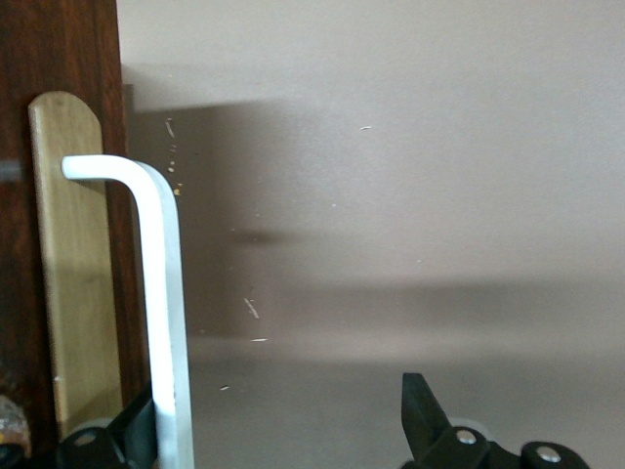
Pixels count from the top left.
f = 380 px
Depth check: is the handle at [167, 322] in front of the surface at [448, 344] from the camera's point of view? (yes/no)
yes
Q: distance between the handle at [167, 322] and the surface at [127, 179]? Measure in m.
Taking depth into account, the handle at [167, 322] and the surface at [127, 179] are 0.047 m apart.
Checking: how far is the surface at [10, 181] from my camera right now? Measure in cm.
The surface at [10, 181] lies at roughly 11.5 cm from the camera.
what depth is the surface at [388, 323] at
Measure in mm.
The surface at [388, 323] has a depth from the camera of 262 mm.
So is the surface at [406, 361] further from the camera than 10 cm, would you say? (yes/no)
yes
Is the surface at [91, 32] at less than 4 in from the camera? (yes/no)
no
